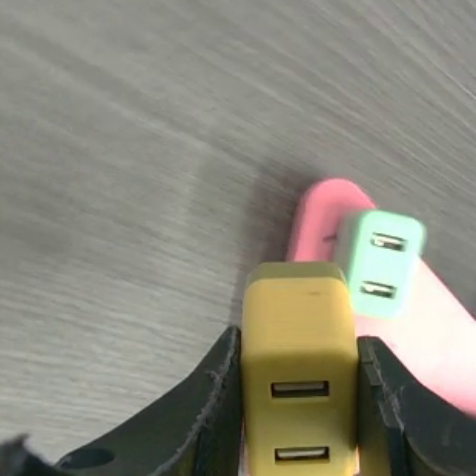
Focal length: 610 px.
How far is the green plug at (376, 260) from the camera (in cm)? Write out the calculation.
True span ~ 4.0 cm
Endpoints: (362, 316), (388, 213)
Apparent span = sqrt((388 - 362)**2 + (316 - 213)**2) = 106 px
Depth = focal length * true span / apparent span = 610 * 4.0 / 106 = 23.0 cm
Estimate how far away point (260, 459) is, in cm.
13.3
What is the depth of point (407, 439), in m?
0.084
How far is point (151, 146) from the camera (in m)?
0.243
